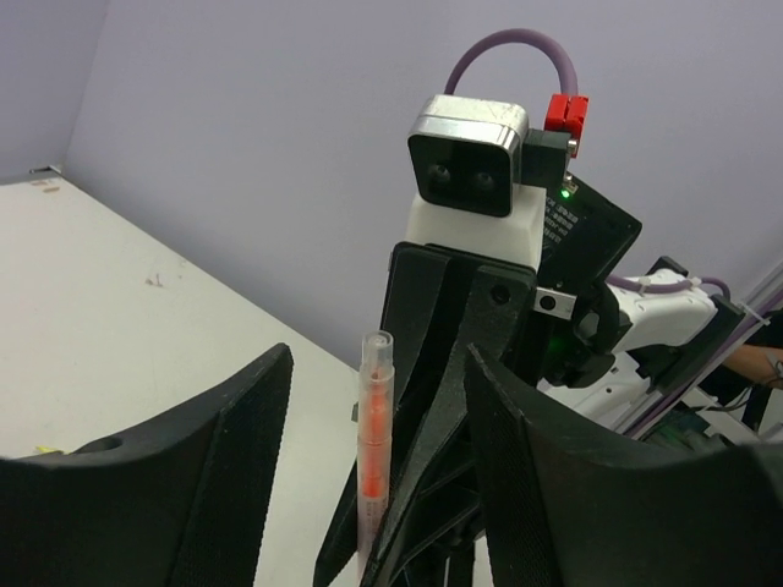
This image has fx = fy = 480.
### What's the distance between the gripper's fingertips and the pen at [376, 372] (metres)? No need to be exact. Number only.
0.02

